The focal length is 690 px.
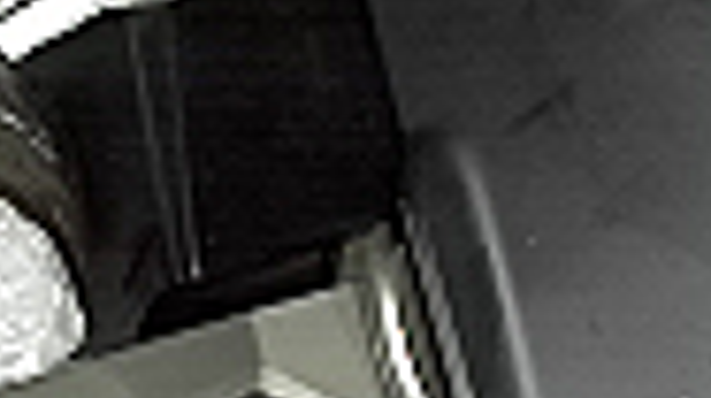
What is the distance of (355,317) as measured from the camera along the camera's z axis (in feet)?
1.18

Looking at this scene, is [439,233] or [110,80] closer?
[439,233]

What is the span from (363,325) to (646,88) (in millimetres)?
235

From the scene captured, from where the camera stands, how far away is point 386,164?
48.2 cm

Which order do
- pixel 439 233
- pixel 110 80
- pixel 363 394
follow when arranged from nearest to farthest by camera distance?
1. pixel 363 394
2. pixel 439 233
3. pixel 110 80

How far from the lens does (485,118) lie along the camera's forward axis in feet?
1.52

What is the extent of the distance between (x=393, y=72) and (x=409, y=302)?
0.556ft

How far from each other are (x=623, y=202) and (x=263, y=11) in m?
0.29

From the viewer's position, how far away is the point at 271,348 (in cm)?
29.8

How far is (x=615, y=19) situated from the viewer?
1.483 ft

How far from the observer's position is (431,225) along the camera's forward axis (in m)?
0.45

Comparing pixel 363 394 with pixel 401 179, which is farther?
pixel 401 179

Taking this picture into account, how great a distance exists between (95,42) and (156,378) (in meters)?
0.43

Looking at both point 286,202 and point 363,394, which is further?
point 286,202

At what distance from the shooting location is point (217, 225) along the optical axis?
1.756 ft

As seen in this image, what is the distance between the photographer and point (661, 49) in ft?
1.45

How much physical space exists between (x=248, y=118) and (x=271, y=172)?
0.05 metres

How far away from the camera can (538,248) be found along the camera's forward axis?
442 millimetres

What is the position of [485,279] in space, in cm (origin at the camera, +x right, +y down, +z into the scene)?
(8.3, 5.2, 44.1)

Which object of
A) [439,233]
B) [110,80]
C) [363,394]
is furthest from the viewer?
[110,80]

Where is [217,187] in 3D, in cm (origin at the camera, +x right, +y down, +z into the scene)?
(-10.7, -0.8, 53.9)

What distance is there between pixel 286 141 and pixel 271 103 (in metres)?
0.03

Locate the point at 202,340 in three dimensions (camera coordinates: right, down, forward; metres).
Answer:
(-0.058, 0.054, 0.258)
